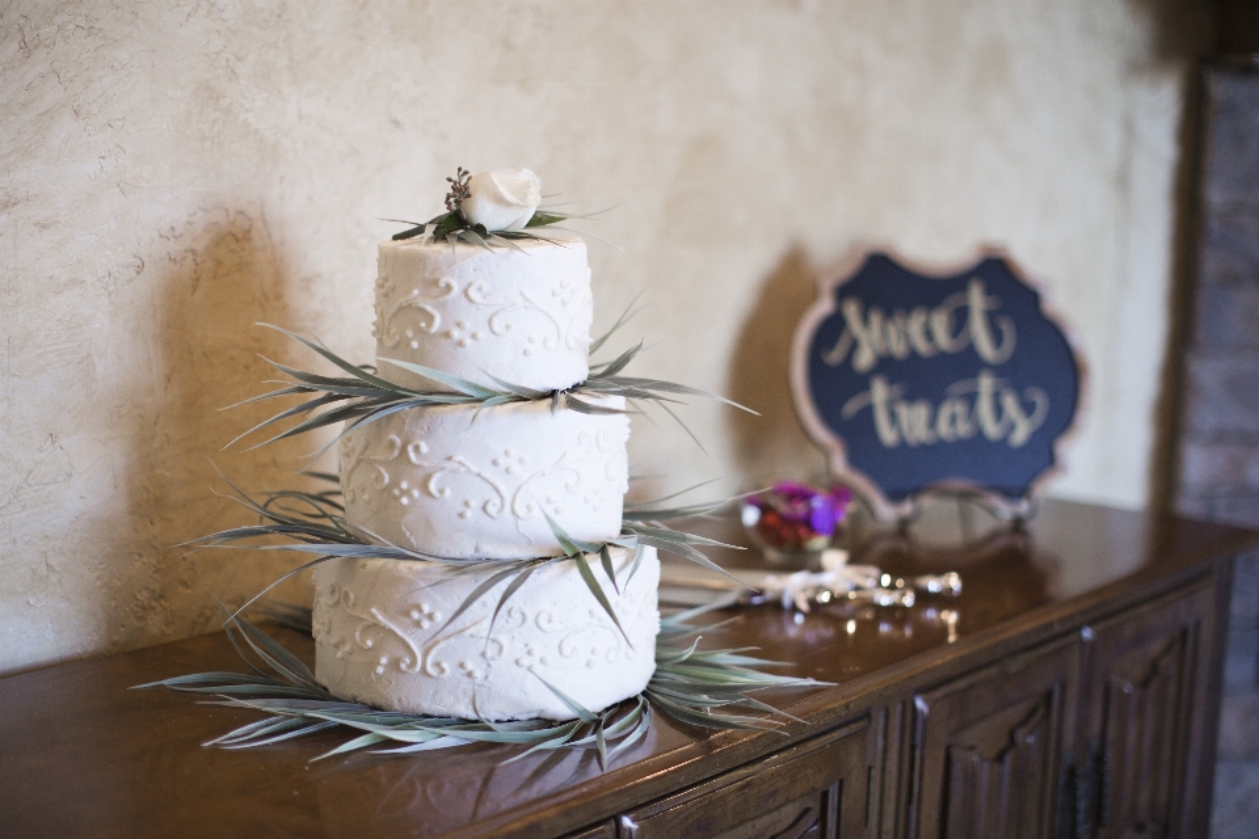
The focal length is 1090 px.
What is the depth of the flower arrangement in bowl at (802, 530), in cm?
171.6
